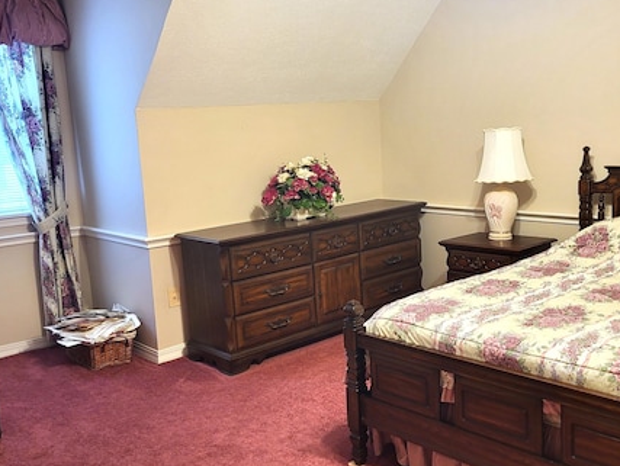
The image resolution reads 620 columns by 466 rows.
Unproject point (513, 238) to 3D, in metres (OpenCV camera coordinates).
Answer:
(1.29, 0.04, 4.40)

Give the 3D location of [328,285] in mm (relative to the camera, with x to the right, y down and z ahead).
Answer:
(123, 335, 4496)

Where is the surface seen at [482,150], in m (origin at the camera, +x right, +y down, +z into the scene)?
(1.16, -0.55, 4.66)

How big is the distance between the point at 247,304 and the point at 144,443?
1072 mm

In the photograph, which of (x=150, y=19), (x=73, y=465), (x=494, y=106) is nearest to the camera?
(x=73, y=465)

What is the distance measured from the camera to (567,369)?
7.15ft

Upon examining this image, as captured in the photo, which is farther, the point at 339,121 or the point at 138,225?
the point at 339,121

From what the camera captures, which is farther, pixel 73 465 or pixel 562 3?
pixel 562 3

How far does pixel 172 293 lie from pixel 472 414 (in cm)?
238

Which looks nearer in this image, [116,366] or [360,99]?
[116,366]

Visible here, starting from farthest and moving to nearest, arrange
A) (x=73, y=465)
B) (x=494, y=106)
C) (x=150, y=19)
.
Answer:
(x=494, y=106), (x=150, y=19), (x=73, y=465)

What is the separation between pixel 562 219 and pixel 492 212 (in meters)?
0.43

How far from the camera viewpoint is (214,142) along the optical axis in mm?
4461

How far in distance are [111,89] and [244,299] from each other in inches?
59.4

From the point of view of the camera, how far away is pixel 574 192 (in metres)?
4.22

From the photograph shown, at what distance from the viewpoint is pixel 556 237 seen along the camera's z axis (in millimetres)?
4353

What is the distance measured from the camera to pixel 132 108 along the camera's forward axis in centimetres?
415

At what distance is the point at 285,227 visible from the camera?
14.1 ft

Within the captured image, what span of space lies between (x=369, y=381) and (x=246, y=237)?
1380 millimetres

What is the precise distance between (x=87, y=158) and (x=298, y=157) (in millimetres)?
1377

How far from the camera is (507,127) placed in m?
4.48

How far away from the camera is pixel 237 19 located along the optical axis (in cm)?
399

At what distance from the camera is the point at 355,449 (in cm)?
289
